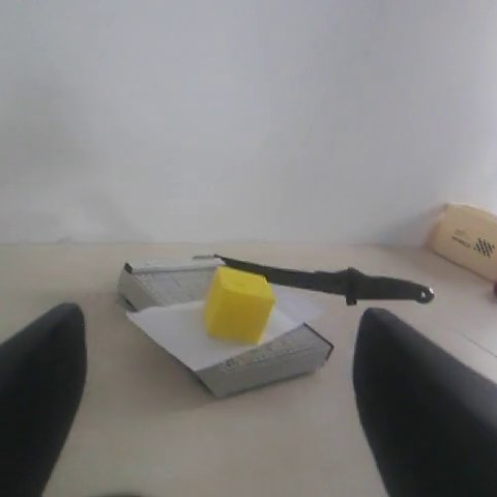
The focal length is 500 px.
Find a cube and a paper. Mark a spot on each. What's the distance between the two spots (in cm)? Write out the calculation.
Cube: pixel (241, 297), depth ≈ 54.2 cm
Paper: pixel (176, 326), depth ≈ 54.9 cm
Gap in the image plane ≈ 7.9 cm
Depth gap = 54.9 - 54.2 = 0.7 cm
Distance = √(gap in the image plane² + depth gap²) = √(7.9² + 0.7²) = 7.9 cm
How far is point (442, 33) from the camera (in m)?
1.032
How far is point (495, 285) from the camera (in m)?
1.240
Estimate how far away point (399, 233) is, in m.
1.325
